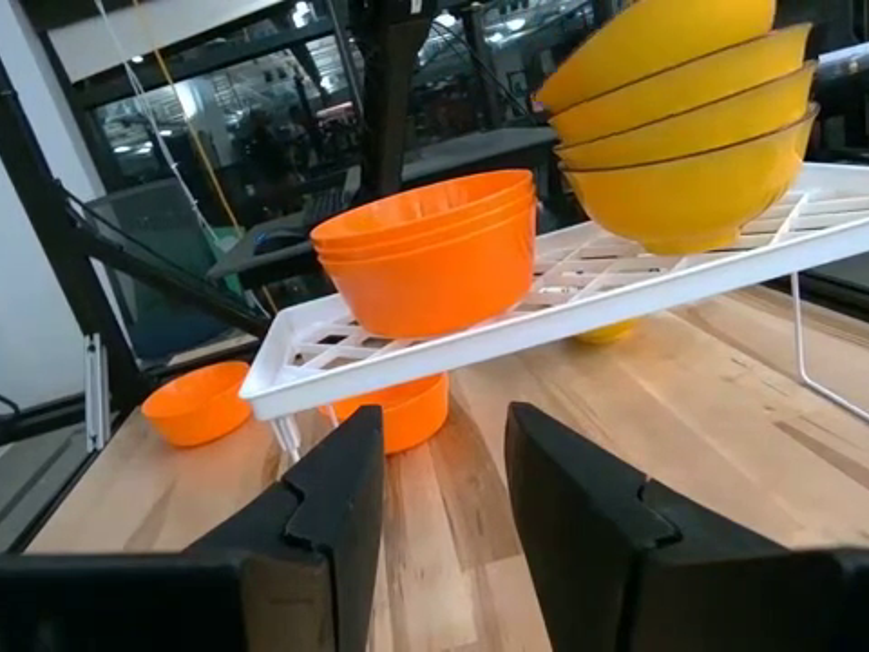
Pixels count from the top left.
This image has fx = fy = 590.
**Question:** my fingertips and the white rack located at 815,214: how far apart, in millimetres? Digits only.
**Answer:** 302

